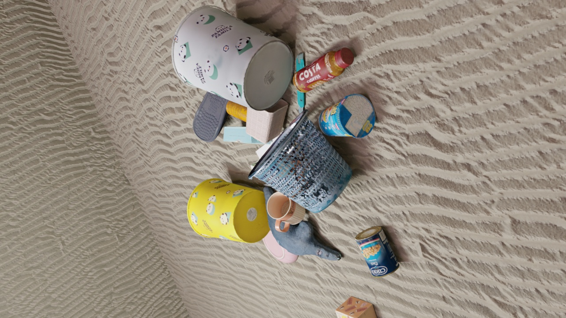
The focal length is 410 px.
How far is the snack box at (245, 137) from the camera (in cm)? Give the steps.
Edges: (223, 141), (263, 143)
Real span across the line of sight ≈ 12.8 cm
Span in the image = √((263 − 223)² + (143 − 141)²) = 40 px
Depth = focal length × real span ÷ span in the image = 410 × 12.8 ÷ 40 = 131.2 cm
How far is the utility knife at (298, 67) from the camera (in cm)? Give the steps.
Edges: (300, 53), (300, 112)
Real span across the line of sight ≈ 15.4 cm
Span in the image = 112 − 53 = 59 px
Depth = focal length × real span ÷ span in the image = 410 × 15.4 ÷ 59 = 107.0 cm
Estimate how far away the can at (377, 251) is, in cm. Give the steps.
Edges: (366, 229), (388, 274)
Real span across the line of sight ≈ 13.0 cm
Span in the image = √((388 − 366)² + (274 − 229)²) = 50 px
Depth = focal length × real span ÷ span in the image = 410 × 13.0 ÷ 50 = 106.6 cm
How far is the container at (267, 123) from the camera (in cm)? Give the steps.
Edges: (246, 133), (288, 103)
Real span across the line of sight ≈ 14.4 cm
Span in the image = √((288 − 246)² + (133 − 103)²) = 52 px
Depth = focal length × real span ÷ span in the image = 410 × 14.4 ÷ 52 = 113.5 cm
